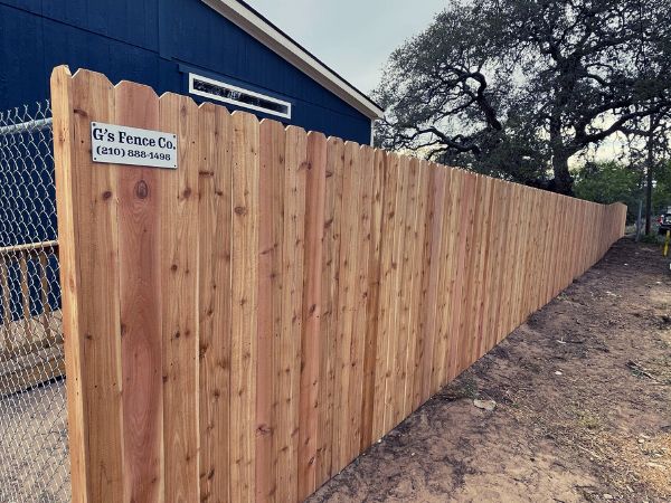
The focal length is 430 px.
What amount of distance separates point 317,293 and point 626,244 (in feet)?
56.8

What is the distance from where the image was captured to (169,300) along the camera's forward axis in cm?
141

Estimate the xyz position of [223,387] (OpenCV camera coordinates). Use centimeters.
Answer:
(-43, 52, 163)

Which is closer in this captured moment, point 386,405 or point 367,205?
point 367,205

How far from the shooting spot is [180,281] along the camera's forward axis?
4.71 ft

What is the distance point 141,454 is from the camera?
4.50 feet

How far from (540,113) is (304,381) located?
16.0 m

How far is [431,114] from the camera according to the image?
17.8 meters

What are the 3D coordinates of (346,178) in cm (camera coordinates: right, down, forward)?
(5, -37, 216)

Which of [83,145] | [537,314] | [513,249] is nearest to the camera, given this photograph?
[83,145]

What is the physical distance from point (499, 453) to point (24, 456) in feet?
9.40

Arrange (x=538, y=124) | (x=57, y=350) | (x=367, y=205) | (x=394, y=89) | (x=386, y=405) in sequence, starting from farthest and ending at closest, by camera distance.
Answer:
(x=394, y=89) → (x=538, y=124) → (x=57, y=350) → (x=386, y=405) → (x=367, y=205)

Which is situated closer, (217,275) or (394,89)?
(217,275)

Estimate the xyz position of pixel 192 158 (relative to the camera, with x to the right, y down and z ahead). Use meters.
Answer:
(-0.47, -0.31, 1.42)

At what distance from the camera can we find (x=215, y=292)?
1556 millimetres

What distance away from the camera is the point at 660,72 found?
1320 centimetres

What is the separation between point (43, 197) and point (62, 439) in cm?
258

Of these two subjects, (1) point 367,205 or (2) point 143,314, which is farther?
(1) point 367,205

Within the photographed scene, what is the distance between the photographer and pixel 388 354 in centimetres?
273

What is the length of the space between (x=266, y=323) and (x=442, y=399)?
7.02 feet

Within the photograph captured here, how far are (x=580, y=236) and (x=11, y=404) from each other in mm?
9313

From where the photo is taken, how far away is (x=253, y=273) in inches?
66.9

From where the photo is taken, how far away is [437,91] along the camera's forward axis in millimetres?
17969
